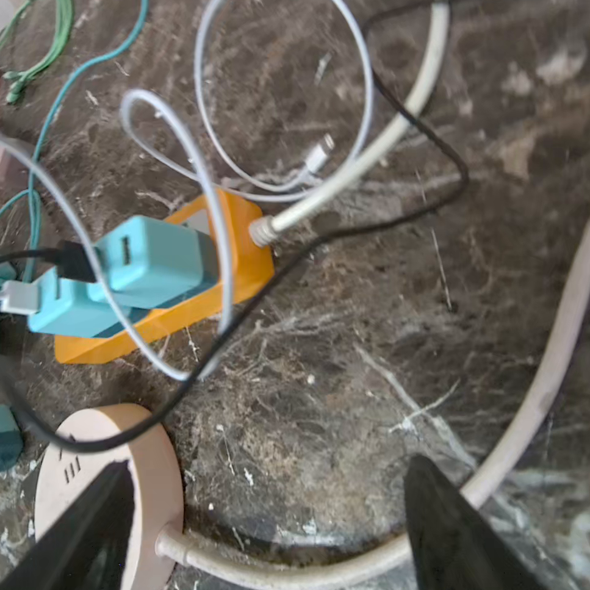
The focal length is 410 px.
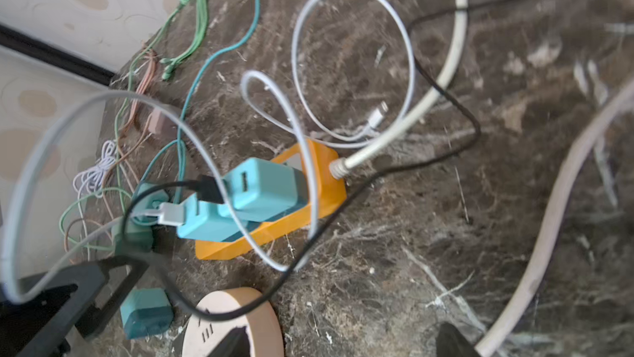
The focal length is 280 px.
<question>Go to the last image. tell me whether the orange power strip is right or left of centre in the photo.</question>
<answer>left</answer>
